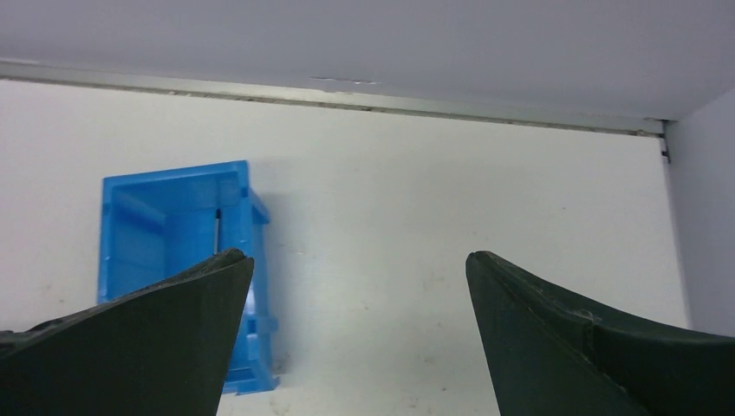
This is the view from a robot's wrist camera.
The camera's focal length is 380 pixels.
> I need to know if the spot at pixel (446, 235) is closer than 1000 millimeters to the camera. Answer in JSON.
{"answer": true}
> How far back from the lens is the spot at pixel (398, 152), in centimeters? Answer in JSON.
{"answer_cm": 53.1}
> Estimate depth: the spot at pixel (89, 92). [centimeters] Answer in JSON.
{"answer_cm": 54.3}
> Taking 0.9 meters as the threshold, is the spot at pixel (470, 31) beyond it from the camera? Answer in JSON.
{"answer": false}
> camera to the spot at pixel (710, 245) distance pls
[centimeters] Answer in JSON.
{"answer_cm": 49.7}
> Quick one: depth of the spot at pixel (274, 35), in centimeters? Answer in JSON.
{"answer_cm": 46.4}
